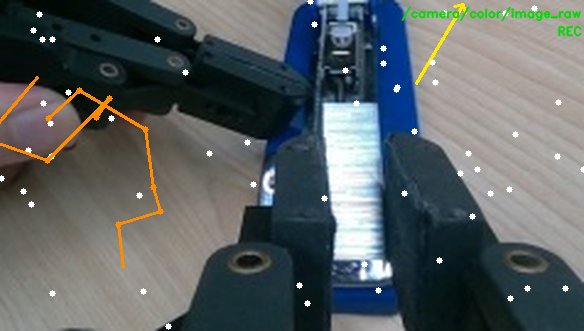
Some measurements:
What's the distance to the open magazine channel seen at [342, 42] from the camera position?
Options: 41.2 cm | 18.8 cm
18.8 cm
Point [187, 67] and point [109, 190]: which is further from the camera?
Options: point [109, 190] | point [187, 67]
point [109, 190]
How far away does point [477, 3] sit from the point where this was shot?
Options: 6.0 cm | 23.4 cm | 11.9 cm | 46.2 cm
23.4 cm
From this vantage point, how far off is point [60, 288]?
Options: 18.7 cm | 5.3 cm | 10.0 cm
18.7 cm
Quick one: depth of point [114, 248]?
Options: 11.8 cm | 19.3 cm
19.3 cm
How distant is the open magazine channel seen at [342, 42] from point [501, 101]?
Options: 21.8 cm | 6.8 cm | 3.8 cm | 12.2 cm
6.8 cm
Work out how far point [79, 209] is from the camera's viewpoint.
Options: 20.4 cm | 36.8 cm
20.4 cm
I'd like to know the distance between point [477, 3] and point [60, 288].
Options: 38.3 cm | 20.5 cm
20.5 cm
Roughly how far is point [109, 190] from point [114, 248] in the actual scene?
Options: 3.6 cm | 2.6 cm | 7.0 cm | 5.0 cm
2.6 cm
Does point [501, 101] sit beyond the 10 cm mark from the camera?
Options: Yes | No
Yes
